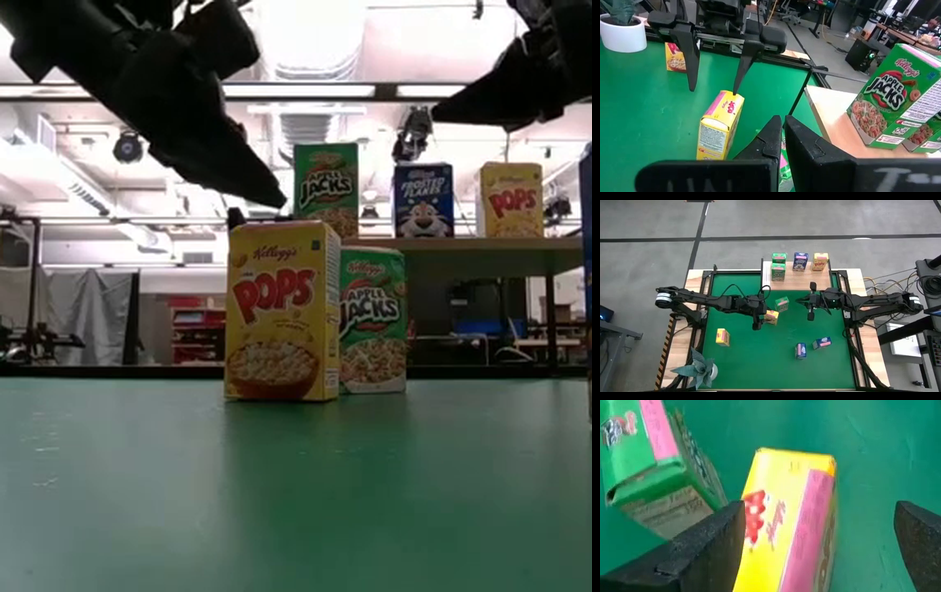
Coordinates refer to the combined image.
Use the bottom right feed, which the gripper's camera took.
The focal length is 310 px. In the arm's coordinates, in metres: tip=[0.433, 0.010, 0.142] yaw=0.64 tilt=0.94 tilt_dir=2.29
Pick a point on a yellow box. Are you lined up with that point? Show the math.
Yellow box: pixel (783, 535)
Spot straight below the gripper: (822, 531)
Offset right in the image ≈ -0.016 m
Offset up in the image ≈ -0.003 m
Image right, in the arm's axes = (cos(yaw), sin(yaw)) = (cos(0.64), sin(0.64)) = (0.802, 0.597)
Image up, in the arm's axes = (-sin(yaw), cos(yaw)) = (-0.597, 0.802)
Move = offset right × image right + offset up × image up = -0.016 × (0.802, 0.597) + (-0.003) × (-0.597, 0.802) = (-0.011, -0.012) m
New position = tip + move = (0.433, 0.010) + (-0.011, -0.012) = (0.422, -0.002) m
Length of the move = √((-0.011)² + (-0.012)²) = 0.016 m
Lined up (within 0.02 m)? 0.016 < 0.02, so yes
